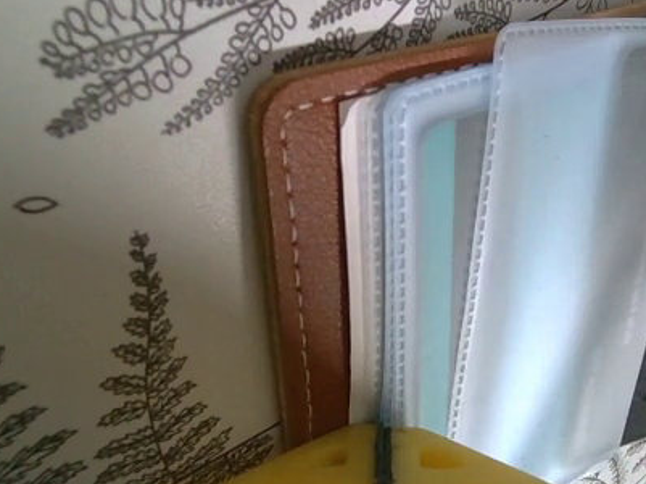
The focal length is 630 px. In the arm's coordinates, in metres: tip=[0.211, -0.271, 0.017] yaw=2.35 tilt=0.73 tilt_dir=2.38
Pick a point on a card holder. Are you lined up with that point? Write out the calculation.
Card holder: at (598, 99)
Where the gripper would land if lowered straight down: (360, 441)
Offset right in the image ≈ 0.039 m
Offset up in the image ≈ 0.048 m
Image right, in the arm's axes = (cos(yaw), sin(yaw)) = (cos(2.35), sin(2.35)) = (-0.703, 0.711)
Image up, in the arm's axes = (-sin(yaw), cos(yaw)) = (-0.711, -0.703)
Move = offset right × image right + offset up × image up = 0.039 × (-0.703, 0.711) + 0.048 × (-0.711, -0.703) = (-0.062, -0.006) m
New position = tip + move = (0.211, -0.271) + (-0.062, -0.006) = (0.149, -0.277) m
Length of the move = √((-0.062)² + (-0.006)²) = 0.062 m
Lined up (within 0.02 m)? 0.062 ≥ 0.02, so no
